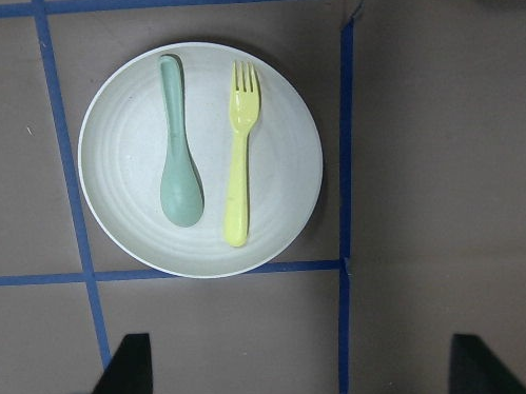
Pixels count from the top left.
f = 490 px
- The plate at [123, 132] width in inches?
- 8.1 inches
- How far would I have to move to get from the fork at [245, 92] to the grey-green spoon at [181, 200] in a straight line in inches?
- 4.3 inches
